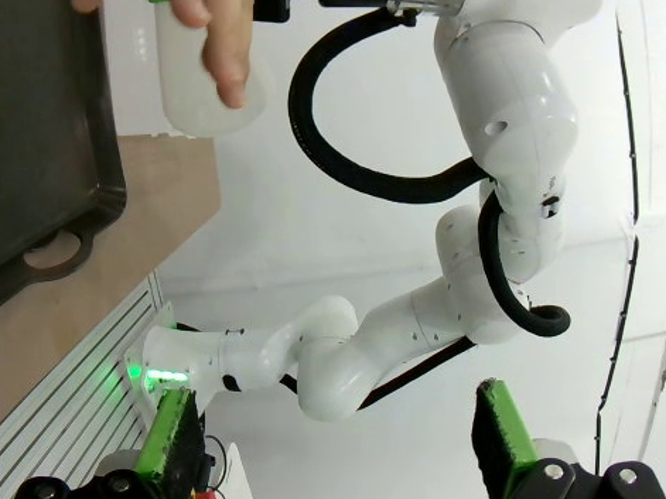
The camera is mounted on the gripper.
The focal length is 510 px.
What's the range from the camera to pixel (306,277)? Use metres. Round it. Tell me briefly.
The camera is separated from pixel (306,277) by 1.8 m.
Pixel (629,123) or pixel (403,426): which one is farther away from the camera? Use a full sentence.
Seen from the camera, of pixel (629,123) and pixel (403,426) the further one is pixel (403,426).
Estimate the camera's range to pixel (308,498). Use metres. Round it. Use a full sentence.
The distance from the camera to pixel (308,498) comes out to 2.1 m.
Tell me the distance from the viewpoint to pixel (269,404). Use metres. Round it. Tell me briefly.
The distance from the camera to pixel (269,404) is 1.9 m.
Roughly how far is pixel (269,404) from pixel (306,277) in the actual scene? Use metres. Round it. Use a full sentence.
A string stretched from pixel (269,404) to pixel (306,277) would measure 0.5 m.
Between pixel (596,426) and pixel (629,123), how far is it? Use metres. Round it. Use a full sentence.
A straight line from pixel (629,123) to pixel (596,426) would be 1.3 m long.
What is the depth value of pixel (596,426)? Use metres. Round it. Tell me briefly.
Pixel (596,426) has a depth from the camera of 2.0 m.
